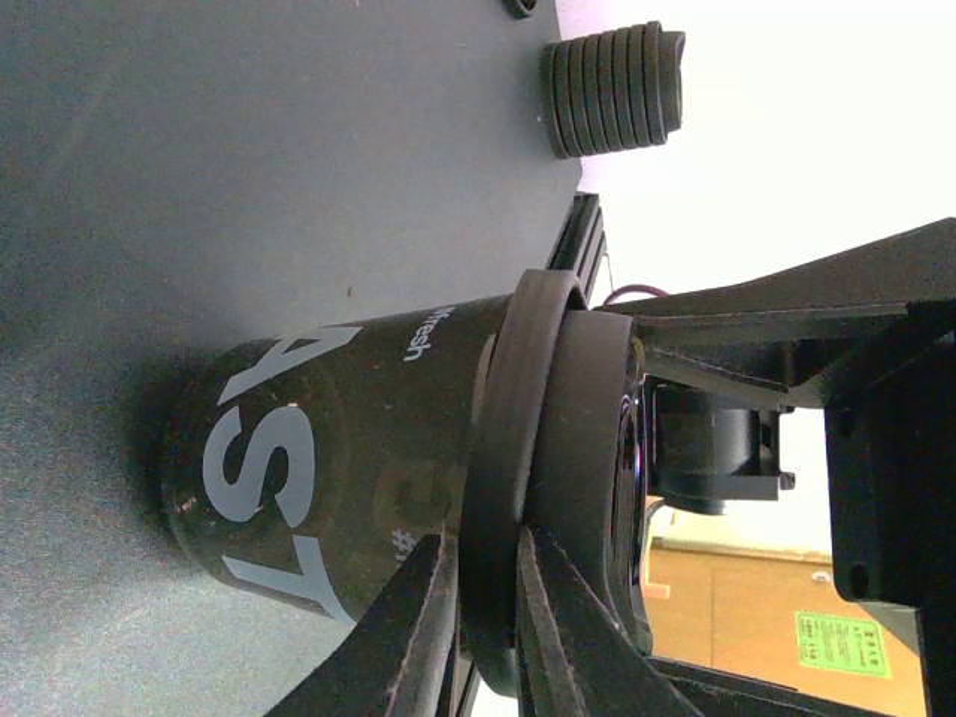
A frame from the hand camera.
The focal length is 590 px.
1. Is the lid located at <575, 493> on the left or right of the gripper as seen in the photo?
Right
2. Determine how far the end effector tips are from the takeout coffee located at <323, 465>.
3.8cm
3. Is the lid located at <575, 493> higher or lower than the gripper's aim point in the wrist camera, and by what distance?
Up 1.2cm
